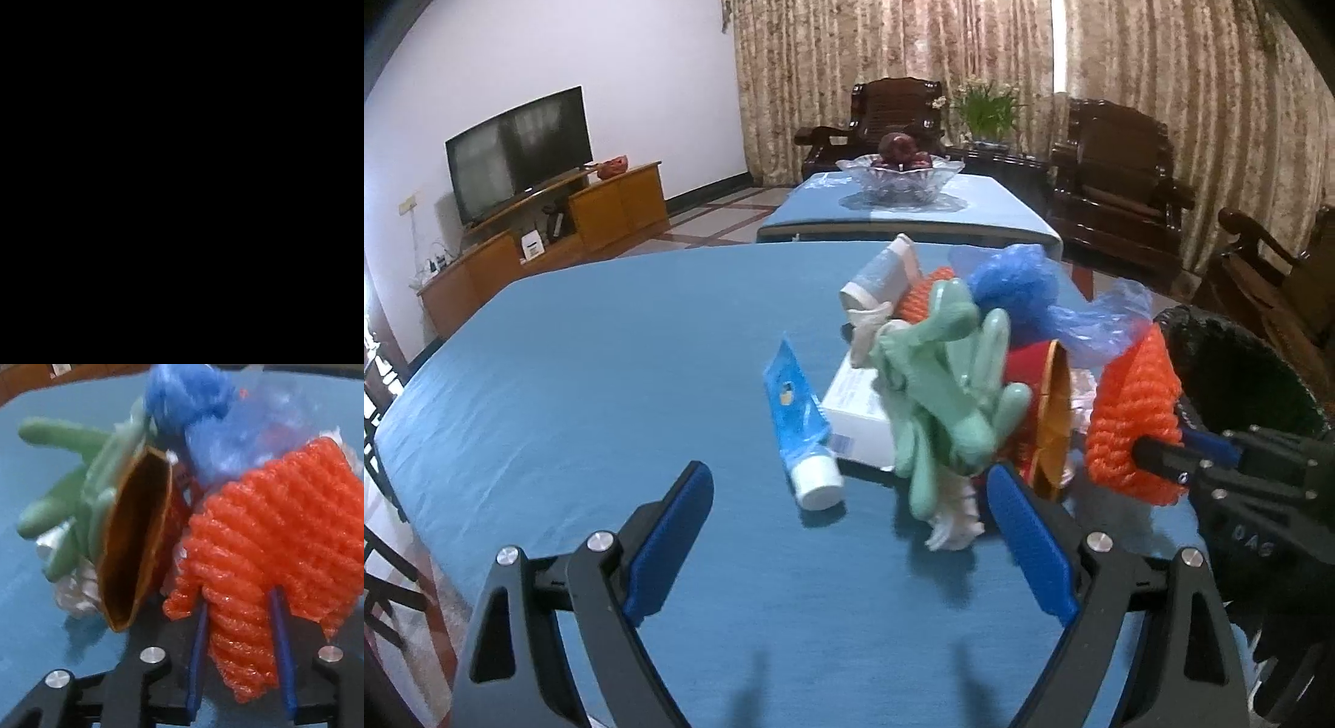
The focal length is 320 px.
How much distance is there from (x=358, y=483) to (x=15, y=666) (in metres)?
0.245

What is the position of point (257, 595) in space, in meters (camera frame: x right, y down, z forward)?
(0.026, 0.017, 0.106)

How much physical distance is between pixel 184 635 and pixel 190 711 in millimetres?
28

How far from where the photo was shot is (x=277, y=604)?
100mm

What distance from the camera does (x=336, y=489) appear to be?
11.0 centimetres

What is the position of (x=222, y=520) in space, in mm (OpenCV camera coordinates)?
(14, -9, 113)

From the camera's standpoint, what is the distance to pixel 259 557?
0.108m

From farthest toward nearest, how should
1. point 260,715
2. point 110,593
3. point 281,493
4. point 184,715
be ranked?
point 110,593
point 260,715
point 281,493
point 184,715

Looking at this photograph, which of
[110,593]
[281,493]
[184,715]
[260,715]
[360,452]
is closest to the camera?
[184,715]

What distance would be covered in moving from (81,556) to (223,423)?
118 millimetres

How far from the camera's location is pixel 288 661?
75mm

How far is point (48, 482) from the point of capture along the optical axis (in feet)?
1.235

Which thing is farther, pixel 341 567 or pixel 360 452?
pixel 360 452

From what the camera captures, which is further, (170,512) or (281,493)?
(170,512)

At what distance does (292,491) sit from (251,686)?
0.247ft

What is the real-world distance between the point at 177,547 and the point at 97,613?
3.46 inches

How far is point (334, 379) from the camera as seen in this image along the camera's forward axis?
37.9 centimetres

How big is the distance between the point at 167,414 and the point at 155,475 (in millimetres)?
39

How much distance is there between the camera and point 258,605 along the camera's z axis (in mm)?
106

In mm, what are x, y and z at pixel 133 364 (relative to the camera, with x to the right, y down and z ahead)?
(-511, -1629, 2551)

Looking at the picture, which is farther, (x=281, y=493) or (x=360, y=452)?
(x=360, y=452)

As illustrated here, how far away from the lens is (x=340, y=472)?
0.369 feet

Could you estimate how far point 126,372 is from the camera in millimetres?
2560
